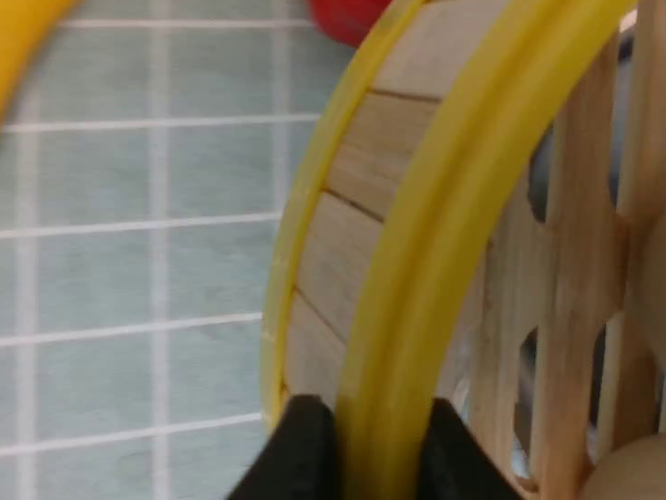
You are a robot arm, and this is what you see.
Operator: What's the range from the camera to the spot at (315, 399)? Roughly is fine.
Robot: around 0.11 metres
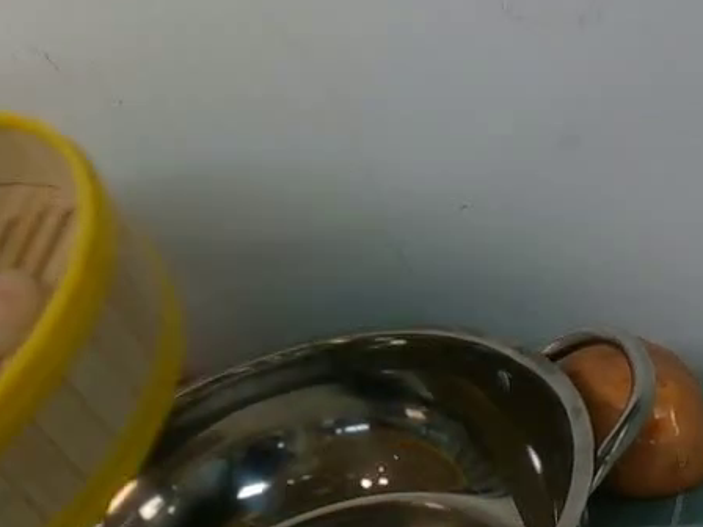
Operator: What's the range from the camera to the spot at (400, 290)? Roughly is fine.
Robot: around 0.70 metres
